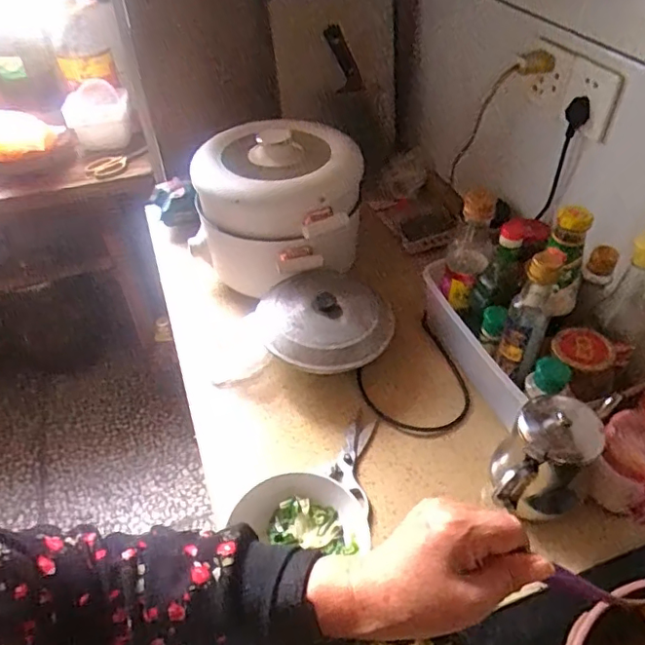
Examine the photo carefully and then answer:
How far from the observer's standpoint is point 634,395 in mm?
664

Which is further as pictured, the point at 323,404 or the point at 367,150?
the point at 367,150

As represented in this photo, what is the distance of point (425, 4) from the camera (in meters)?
1.001

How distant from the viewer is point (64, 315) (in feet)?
5.414

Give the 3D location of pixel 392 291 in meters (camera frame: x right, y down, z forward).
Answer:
(0.130, -0.057, 1.019)

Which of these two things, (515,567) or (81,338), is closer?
(515,567)

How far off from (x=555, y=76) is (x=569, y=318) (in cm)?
32.8

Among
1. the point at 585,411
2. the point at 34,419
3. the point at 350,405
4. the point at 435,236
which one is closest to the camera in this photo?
the point at 585,411

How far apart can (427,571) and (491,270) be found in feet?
1.660

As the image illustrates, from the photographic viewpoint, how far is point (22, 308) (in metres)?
1.630

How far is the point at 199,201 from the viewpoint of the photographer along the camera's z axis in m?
0.825

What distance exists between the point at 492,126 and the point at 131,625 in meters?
0.797

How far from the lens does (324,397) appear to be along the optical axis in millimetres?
777

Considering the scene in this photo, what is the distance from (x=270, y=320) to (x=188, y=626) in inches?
19.74

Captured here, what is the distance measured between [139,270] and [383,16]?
92.4 centimetres

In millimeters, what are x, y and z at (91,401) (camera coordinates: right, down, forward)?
(-740, 254, 1742)

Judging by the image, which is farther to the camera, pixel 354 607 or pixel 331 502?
pixel 331 502

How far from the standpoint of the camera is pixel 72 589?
0.333 metres

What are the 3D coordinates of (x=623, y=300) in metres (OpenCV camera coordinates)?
(0.372, -0.027, 0.674)

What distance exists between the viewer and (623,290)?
0.665 m

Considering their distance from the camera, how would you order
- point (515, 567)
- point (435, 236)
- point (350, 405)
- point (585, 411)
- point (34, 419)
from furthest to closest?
point (34, 419)
point (435, 236)
point (350, 405)
point (585, 411)
point (515, 567)

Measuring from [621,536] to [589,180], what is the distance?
1.459ft

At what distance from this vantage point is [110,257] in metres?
1.529
